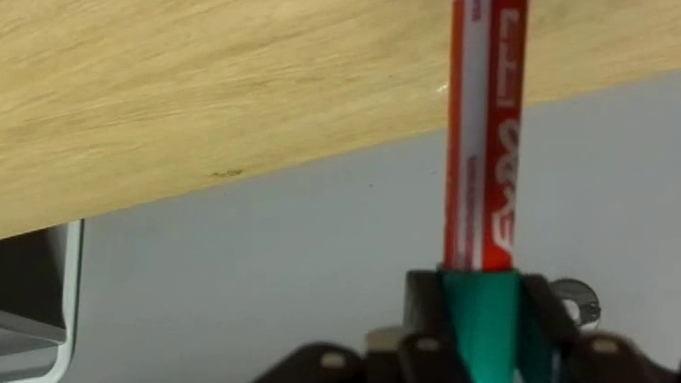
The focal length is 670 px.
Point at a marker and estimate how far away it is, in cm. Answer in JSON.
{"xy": [498, 65], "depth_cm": 15.5}
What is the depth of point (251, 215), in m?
0.945
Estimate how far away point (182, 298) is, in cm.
95.4
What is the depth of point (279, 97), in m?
0.460
